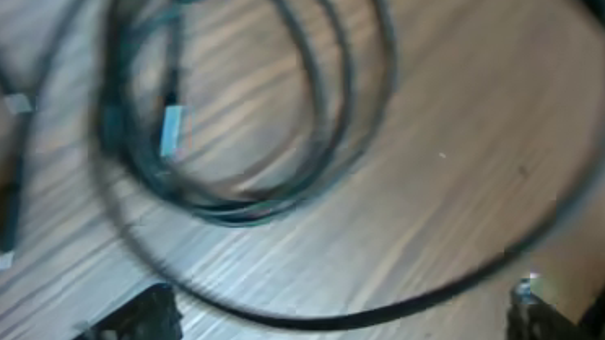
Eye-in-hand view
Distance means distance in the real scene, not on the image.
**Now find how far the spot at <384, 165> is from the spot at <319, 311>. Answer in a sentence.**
I'd say 85 mm.

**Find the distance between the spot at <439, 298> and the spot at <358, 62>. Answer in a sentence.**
They're about 163 mm apart.

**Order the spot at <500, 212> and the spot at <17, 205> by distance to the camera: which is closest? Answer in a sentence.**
The nearer one is the spot at <17, 205>.

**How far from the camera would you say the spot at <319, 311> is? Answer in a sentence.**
The spot at <319, 311> sits about 288 mm away.

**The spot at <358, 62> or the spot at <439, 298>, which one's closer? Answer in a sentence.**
I'd say the spot at <358, 62>.

